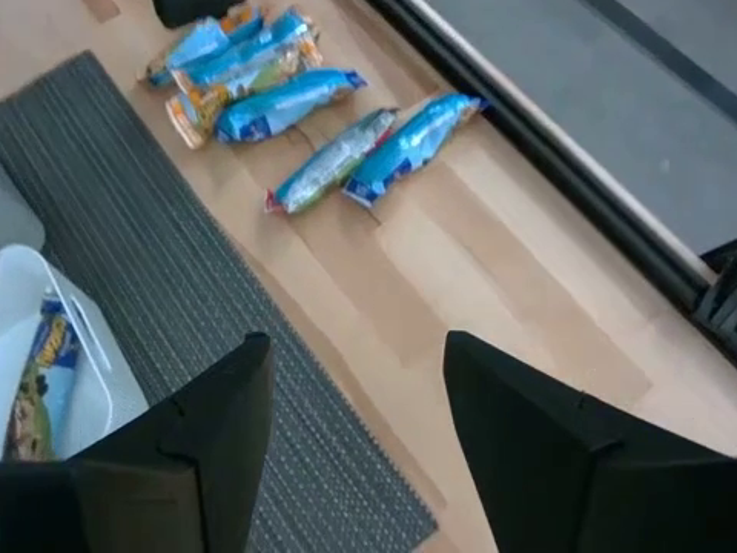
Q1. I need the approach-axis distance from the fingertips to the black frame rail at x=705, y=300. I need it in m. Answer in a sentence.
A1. Ignoring sideways offset, the black frame rail at x=705, y=300 is ahead of the fingertips along the approach axis by 0.211 m.

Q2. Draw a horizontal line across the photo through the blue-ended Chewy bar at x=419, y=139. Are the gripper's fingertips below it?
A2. Yes.

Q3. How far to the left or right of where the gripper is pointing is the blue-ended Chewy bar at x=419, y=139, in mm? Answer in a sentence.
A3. The sideways correction needed to align the end effector with the blue-ended Chewy bar at x=419, y=139 is 63 mm right.

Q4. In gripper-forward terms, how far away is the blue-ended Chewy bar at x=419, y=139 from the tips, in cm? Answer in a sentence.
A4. The fingertips would come level with the blue-ended Chewy bar at x=419, y=139 after a forward move of 29.8 cm.

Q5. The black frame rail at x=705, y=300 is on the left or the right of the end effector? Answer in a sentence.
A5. With respect to the fingers, the black frame rail at x=705, y=300 is located on the right.

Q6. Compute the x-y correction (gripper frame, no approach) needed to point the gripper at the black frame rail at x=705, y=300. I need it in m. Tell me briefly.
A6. Move 0.247 m right and 0.078 m down.

